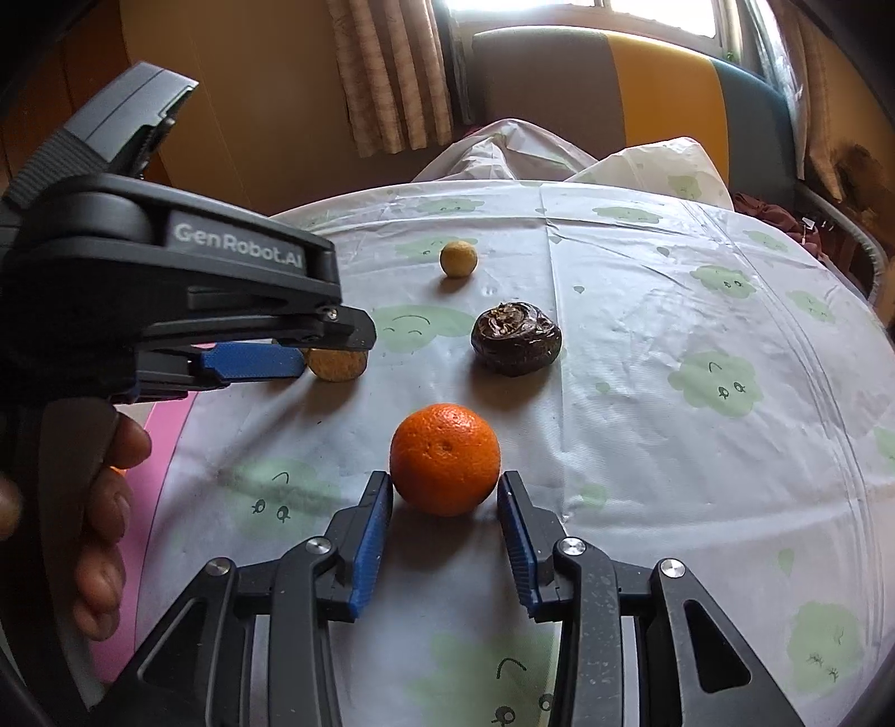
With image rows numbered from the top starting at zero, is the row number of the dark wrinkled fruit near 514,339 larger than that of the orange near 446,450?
No

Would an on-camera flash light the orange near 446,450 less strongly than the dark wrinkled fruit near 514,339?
No

